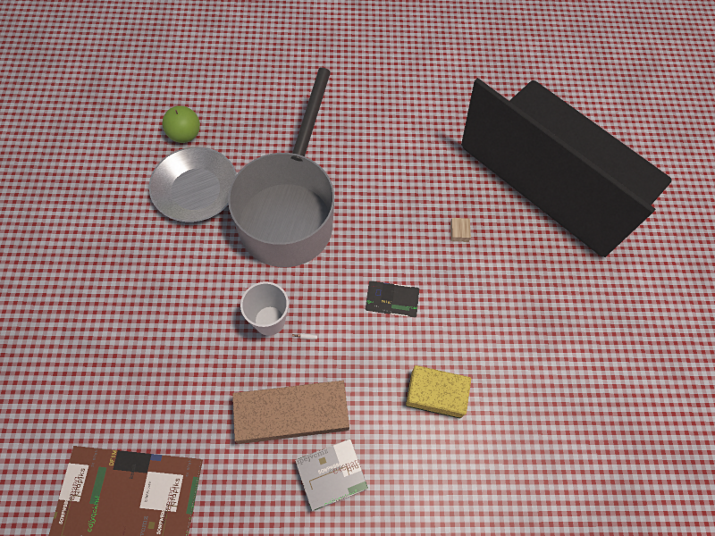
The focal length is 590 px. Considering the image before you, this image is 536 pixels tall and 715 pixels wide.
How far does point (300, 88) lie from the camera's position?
3.796 feet

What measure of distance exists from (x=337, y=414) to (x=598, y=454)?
0.40m

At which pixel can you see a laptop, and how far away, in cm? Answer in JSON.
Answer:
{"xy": [560, 165], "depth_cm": 91.6}

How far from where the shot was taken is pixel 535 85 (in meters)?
1.17

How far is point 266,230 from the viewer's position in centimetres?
102.7

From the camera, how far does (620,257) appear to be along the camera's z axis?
103.7cm

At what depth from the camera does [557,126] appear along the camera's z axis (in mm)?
1130

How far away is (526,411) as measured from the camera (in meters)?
0.92

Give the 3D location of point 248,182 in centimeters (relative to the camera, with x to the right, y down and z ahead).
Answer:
(-18.5, -14.5, 100.9)

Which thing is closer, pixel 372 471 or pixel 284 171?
pixel 372 471

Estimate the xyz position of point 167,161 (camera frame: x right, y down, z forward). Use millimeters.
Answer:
(-339, -190, 1056)

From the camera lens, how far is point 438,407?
88.2 centimetres

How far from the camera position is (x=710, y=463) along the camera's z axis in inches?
35.57

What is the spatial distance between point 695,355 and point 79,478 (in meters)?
0.97

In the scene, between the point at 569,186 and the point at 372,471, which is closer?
the point at 372,471

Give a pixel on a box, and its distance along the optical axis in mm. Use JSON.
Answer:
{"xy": [331, 474], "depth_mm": 850}

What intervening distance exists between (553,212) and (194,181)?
2.098 feet

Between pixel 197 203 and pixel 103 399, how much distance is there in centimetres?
36.1

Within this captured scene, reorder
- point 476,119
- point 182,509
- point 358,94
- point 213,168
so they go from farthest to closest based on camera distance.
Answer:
point 358,94 → point 213,168 → point 476,119 → point 182,509

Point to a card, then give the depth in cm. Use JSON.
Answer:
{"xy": [392, 298], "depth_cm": 98.9}
